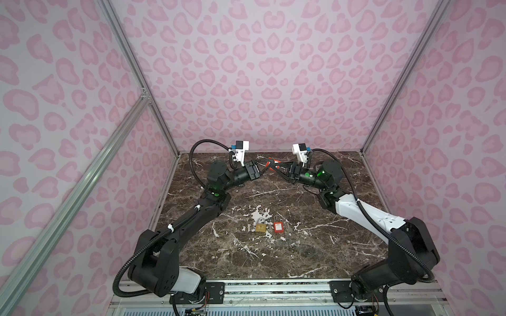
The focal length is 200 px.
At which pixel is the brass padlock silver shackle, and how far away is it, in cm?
(260, 227), 90.2 cm
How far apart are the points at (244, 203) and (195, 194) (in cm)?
26.4
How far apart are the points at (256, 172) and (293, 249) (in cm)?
42.9
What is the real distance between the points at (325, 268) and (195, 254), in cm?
54.8
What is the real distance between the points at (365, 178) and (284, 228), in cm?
55.3
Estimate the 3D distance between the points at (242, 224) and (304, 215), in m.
0.302
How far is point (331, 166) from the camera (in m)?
0.607
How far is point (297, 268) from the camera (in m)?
0.807
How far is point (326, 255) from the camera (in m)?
0.839
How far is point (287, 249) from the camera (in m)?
0.856
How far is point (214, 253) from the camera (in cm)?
84.6
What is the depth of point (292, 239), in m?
0.882
